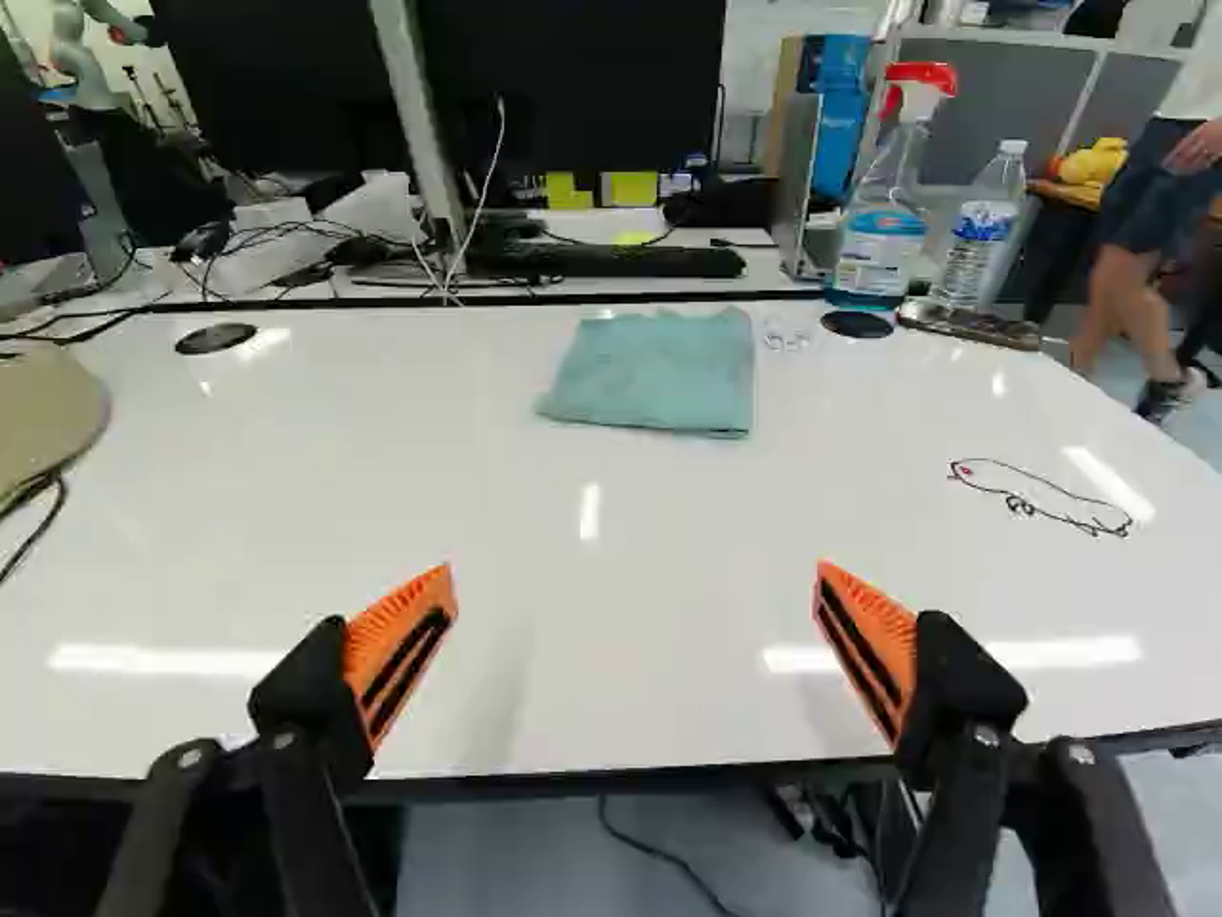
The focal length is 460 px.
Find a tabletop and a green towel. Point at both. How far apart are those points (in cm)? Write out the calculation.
Tabletop: at (518, 488), depth ≈ 34.4 cm
Green towel: at (659, 375), depth ≈ 47.3 cm
Gap in the image plane ≈ 16.2 cm
Depth gap = 47.3 - 34.4 = 12.9 cm
Total distance = √(gap in the image plane² + depth gap²) = √(16.2² + 12.9²) = 20.7 cm
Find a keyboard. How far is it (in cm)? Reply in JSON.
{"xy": [611, 260], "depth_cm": 73.5}
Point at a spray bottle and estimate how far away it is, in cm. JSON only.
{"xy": [883, 213], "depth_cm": 57.0}
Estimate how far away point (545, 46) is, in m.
0.60
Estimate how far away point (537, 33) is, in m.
0.59
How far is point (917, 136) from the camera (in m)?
0.53
